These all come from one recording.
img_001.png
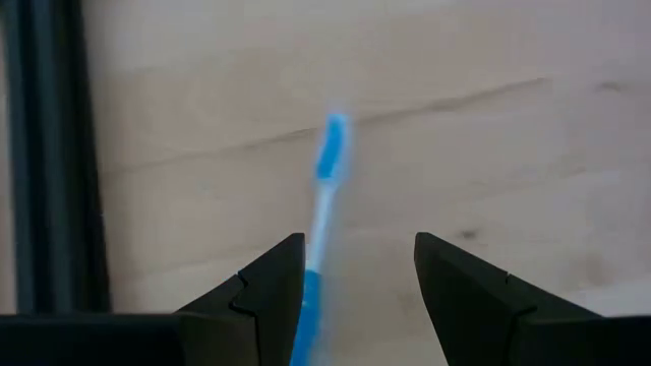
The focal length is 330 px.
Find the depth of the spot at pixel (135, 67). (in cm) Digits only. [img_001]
15.0
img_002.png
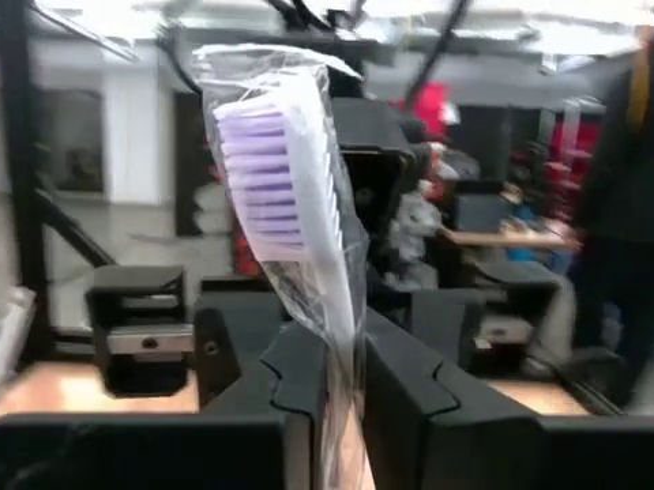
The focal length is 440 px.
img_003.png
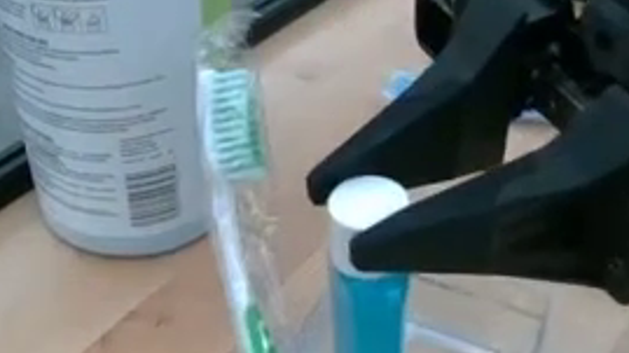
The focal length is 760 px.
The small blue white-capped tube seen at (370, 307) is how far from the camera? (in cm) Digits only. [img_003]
21.4
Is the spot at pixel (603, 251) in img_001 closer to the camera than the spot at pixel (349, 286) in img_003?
yep
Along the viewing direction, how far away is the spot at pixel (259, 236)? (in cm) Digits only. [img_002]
9.1
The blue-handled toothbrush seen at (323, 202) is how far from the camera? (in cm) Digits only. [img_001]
13.7
